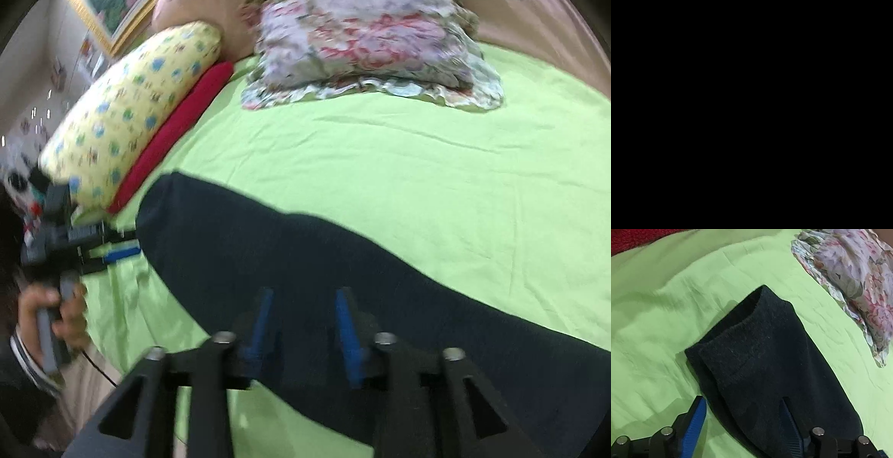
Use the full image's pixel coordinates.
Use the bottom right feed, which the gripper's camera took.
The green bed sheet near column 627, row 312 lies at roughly 0.122 metres from the camera.
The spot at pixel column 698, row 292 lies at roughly 0.163 metres from the camera.
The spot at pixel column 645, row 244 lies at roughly 0.144 metres from the camera.
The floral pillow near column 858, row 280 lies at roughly 0.314 metres from the camera.
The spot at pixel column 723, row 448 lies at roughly 0.132 metres from the camera.
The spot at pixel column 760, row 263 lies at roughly 0.237 metres from the camera.
